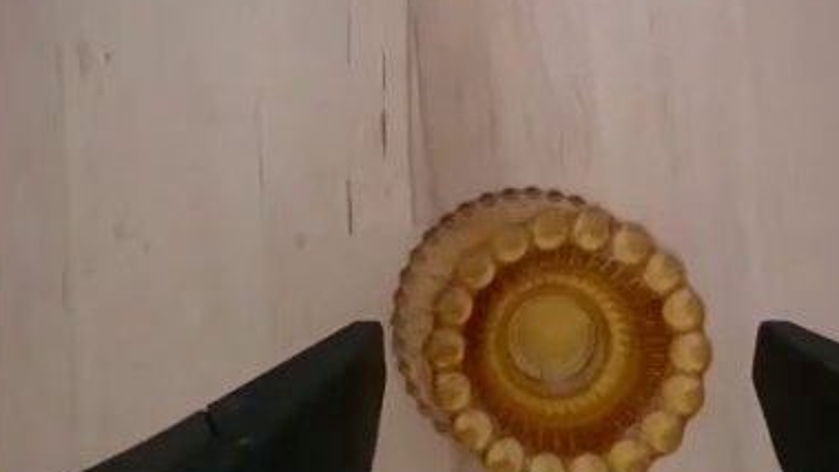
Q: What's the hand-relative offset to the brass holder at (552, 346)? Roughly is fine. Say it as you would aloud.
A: Zero centimetres left; one centimetre up; one centimetre back.
